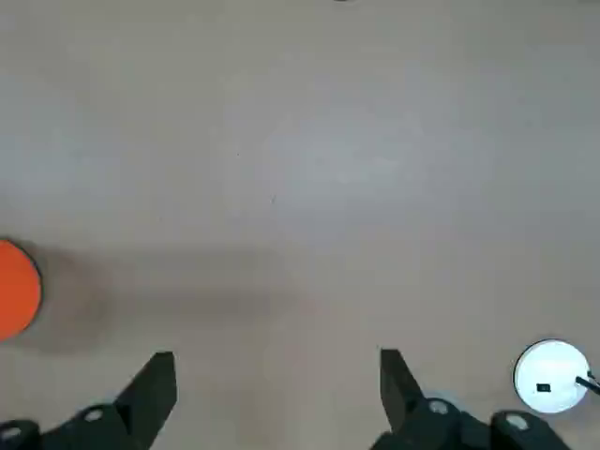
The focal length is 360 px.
Need depth of the bin at (17, 287) from the camera.
Approximately 59.5 cm
Would you say point (381, 217) sits under 100 cm away from the camera?
Yes
what is distance of point (387, 145) to the camera
Approximately 63.1 cm
